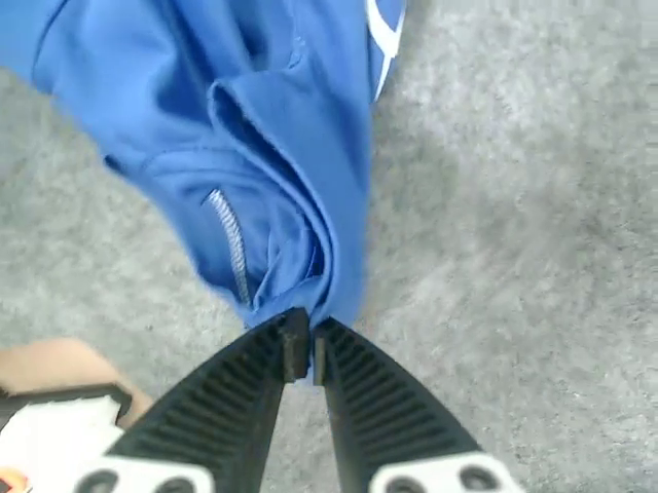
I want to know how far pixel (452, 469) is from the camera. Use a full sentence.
The range from the camera to pixel (452, 469) is 7.4 cm.
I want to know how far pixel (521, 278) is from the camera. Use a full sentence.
The range from the camera to pixel (521, 278) is 23.4 cm.
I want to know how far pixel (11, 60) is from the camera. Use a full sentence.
The range from the camera to pixel (11, 60) is 18.0 cm.
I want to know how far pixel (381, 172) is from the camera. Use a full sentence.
The range from the camera to pixel (381, 172) is 21.1 cm.
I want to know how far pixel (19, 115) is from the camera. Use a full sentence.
The range from the camera to pixel (19, 115) is 19.8 cm.
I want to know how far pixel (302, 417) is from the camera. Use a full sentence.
The range from the camera to pixel (302, 417) is 26.3 cm.
